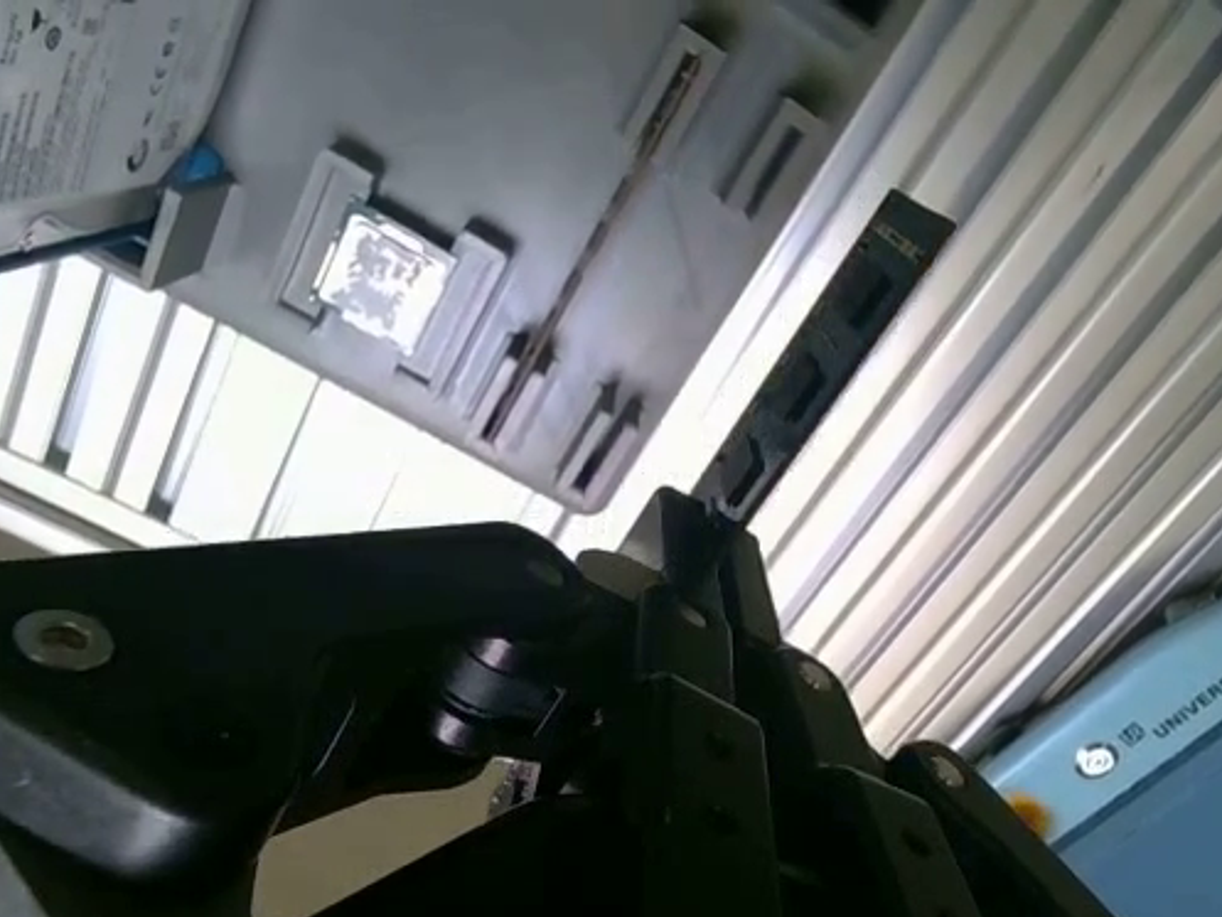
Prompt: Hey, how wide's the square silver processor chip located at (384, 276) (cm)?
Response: 3.8 cm, roughly.

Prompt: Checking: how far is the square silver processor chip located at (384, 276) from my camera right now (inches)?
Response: I'd say 12.4 in.

